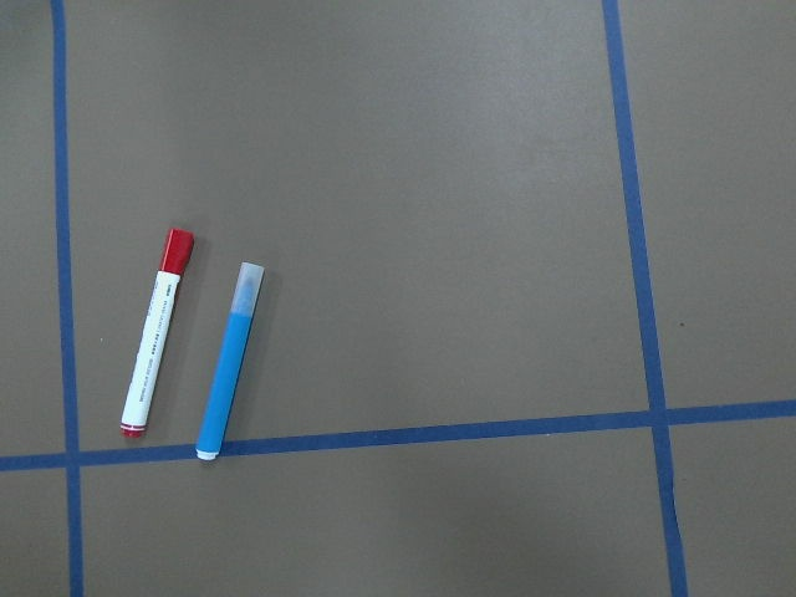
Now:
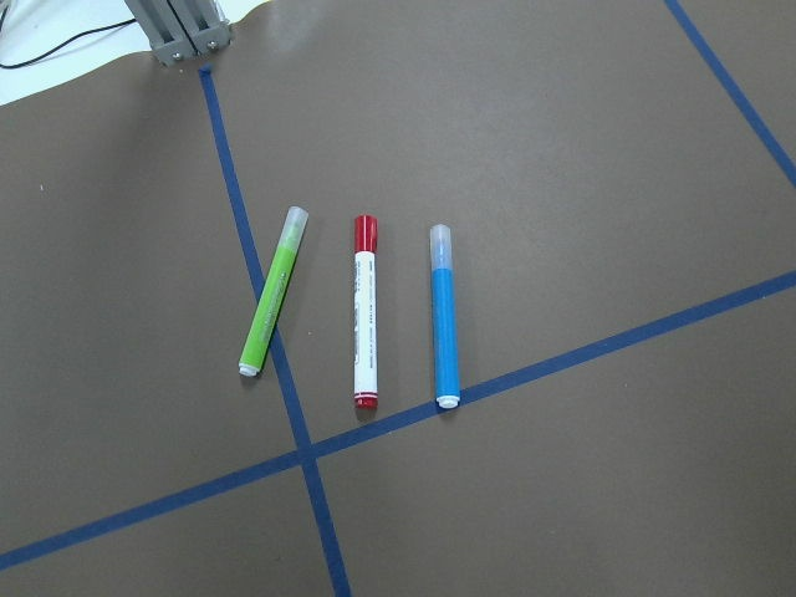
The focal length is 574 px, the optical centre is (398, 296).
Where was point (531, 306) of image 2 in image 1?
[318, 376]
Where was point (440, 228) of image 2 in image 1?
[251, 267]
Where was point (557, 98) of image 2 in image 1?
[430, 138]
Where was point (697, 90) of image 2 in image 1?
[587, 171]
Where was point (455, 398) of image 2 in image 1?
[210, 453]
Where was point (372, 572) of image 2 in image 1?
[103, 579]
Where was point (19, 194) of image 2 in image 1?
out of view
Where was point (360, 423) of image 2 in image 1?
[126, 445]
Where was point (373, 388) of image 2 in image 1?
[140, 421]
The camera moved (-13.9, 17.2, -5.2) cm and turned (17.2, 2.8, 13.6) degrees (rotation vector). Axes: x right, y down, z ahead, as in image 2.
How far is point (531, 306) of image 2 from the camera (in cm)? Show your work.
In image 1: (318, 376)
Lens distortion: small
Corrected for the turn = (318, 376) rotated by (-17.2, -2.8, -13.6) degrees = (325, 588)
Disparity in y = 588 − 306 = 282 px
Pixels from centre = 588 − 296 = 292 px
Depth = (focal length × move down − pixels from centre × move ahead) ÷ disparity = (574 × 17.2 − 292 × (-5.2)) ÷ 282 = (9872.8 − (-1518.4)) ÷ 282 = 11391.2 ÷ 282 = 40.4 cm
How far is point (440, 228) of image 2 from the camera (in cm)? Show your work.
In image 1: (251, 267)
Lens distortion: small
Corrected for the turn = (251, 267) rotated by (-17.2, -2.8, -13.6) degrees = (233, 483)
Disparity in y = 483 − 228 = 255 px
Pixels from centre = 483 − 296 = 187 px
Depth = (focal length × move down − pixels from centre × move ahead) ÷ disparity = (574 × 17.2 − 187 × (-5.2)) ÷ 255 = (9872.8 − (-972.4)) ÷ 255 = 10845.2 ÷ 255 = 42.5 cm
